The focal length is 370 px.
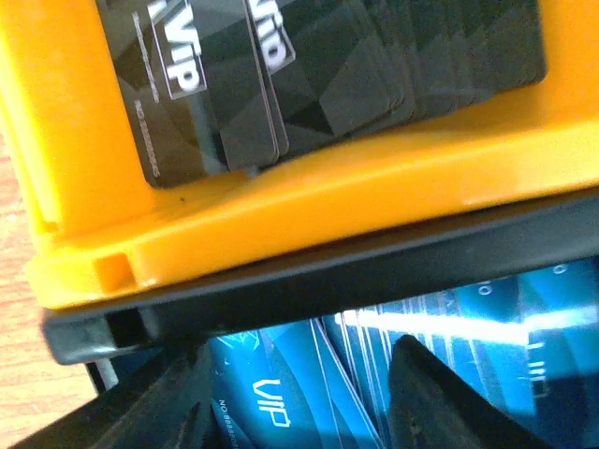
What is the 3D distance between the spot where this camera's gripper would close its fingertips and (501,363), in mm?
90

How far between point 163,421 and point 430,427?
0.157ft

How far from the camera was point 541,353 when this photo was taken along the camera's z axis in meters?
0.14

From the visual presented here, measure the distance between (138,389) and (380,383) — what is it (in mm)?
110

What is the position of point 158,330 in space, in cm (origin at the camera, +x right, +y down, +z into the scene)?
(-2.6, 2.0, 6.7)

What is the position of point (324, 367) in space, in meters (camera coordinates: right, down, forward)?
(0.010, 0.058, 0.147)

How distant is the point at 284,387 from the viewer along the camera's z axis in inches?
5.96

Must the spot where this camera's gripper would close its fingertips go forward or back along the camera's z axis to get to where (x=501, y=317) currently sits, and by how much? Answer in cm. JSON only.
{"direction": "forward", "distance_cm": 4.0}

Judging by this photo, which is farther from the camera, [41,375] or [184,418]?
[41,375]

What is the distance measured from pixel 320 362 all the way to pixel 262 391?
29 millimetres

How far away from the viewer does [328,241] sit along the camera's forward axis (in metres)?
0.07

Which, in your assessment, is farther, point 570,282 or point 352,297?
point 570,282

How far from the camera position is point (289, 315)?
0.208 feet

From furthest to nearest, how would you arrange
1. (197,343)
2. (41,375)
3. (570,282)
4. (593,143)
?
(41,375) > (570,282) > (197,343) > (593,143)

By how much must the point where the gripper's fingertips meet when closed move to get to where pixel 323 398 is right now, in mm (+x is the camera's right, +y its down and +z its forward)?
(9, 40, 54)

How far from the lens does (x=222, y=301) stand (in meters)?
0.06

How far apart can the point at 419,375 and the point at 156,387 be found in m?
0.05

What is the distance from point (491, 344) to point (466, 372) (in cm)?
1.5

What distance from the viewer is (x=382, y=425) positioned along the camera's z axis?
14.9cm

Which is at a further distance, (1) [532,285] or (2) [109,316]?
(1) [532,285]

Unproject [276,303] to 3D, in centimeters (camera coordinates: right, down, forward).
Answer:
(-0.4, 1.4, 6.3)

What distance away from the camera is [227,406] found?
0.16 m

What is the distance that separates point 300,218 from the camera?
66 mm

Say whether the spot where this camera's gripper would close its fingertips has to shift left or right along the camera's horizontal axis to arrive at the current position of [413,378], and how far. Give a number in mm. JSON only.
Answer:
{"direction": "right", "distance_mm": 22}

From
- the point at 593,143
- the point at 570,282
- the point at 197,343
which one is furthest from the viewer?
the point at 570,282

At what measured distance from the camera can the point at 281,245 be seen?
0.221ft
